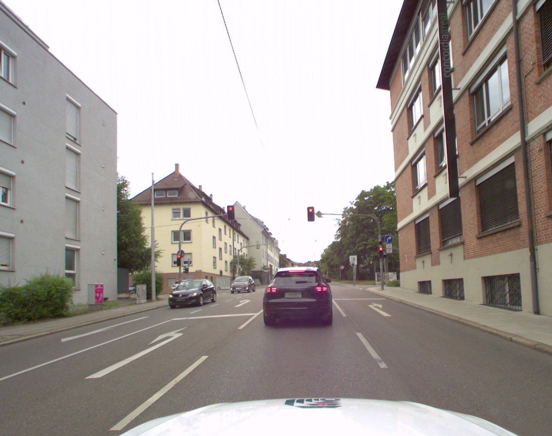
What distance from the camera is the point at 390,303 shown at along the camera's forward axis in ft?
49.5

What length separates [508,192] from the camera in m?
10.8

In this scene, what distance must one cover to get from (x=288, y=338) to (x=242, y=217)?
6823 cm

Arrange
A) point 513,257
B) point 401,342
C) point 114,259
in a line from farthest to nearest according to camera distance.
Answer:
point 114,259
point 513,257
point 401,342

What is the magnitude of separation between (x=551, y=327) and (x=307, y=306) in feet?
18.8

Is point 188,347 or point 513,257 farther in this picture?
point 513,257

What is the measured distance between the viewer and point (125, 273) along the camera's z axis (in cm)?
2506

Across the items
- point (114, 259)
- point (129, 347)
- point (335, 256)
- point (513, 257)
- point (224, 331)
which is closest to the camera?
point (129, 347)

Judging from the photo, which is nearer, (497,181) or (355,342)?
(355,342)

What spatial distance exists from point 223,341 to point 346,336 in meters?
2.79

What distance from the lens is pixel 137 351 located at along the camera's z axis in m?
7.16

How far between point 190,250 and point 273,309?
3633cm

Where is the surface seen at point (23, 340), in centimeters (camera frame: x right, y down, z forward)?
(-718, 350, 1006)

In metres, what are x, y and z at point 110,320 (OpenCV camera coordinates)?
(-6.58, 4.12, 13.87)

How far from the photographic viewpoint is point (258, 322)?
10.1 meters

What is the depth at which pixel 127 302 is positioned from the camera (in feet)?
71.4

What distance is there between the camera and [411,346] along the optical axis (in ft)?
20.4

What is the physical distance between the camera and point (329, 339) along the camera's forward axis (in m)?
7.16

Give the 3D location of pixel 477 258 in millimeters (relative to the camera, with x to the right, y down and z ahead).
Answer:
(7797, 1518, 12351)

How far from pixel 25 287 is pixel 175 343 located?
1250cm

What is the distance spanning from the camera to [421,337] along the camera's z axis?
23.1 feet

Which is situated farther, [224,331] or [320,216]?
[320,216]

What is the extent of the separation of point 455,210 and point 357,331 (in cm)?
966
